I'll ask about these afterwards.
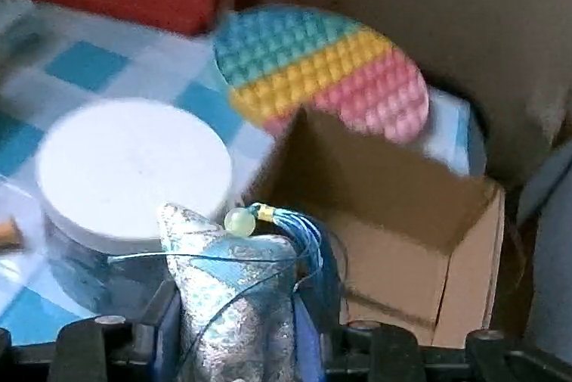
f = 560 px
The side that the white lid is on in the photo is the left.
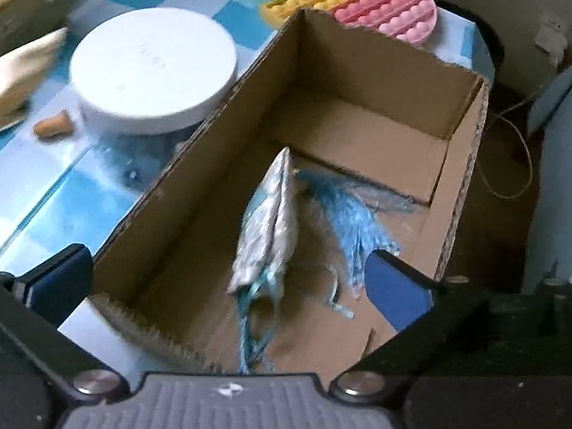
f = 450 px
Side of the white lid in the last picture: left.
